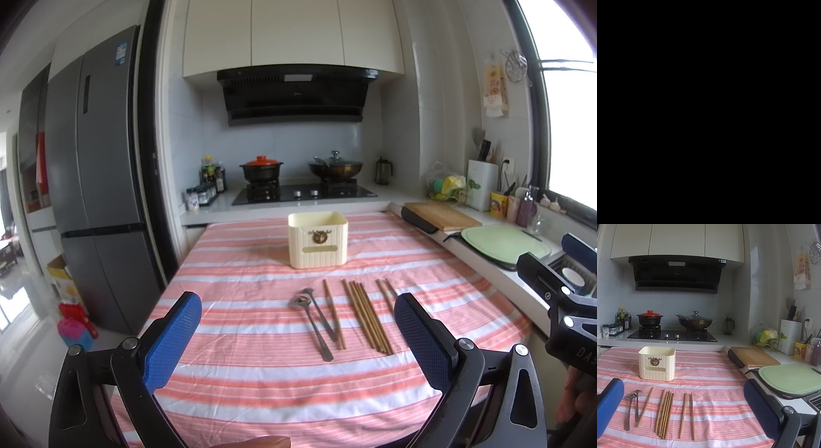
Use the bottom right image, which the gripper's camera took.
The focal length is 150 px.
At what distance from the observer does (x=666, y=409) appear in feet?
1.375

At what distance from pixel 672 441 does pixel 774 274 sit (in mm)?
1293

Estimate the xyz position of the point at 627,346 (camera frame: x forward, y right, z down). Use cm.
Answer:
(96.7, -60.8, 8.2)

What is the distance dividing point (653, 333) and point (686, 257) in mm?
743

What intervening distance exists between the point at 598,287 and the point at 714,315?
122.9cm

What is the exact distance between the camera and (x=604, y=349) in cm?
94.7

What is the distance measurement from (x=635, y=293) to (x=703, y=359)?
44.32 inches

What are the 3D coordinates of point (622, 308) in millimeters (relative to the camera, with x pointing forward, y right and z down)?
(1330, -915, -304)

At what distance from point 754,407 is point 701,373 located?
0.641m

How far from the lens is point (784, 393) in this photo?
17.80 inches

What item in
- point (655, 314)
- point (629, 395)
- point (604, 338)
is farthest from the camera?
point (655, 314)

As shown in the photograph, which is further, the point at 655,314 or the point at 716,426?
the point at 655,314

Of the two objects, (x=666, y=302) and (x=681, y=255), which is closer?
(x=681, y=255)

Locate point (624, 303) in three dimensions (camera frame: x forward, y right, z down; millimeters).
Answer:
(1416, -947, -384)

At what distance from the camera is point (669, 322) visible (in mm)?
1570

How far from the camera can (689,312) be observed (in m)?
1.594

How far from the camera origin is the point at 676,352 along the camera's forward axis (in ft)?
3.290

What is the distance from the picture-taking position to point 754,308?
3.943 feet

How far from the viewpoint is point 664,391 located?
0.523m

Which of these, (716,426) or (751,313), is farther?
(751,313)

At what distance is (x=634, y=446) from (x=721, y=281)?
1656 mm

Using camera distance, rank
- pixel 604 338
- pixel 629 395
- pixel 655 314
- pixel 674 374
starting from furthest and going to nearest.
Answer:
pixel 655 314 → pixel 604 338 → pixel 674 374 → pixel 629 395

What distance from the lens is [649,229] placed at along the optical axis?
987mm
